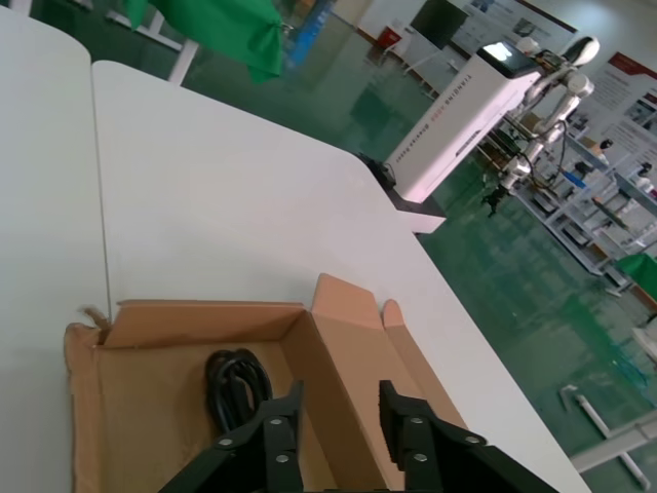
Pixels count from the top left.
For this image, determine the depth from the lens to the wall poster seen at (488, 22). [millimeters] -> 5160
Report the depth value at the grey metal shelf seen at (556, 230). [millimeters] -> 4614
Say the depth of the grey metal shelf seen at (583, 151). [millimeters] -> 4465
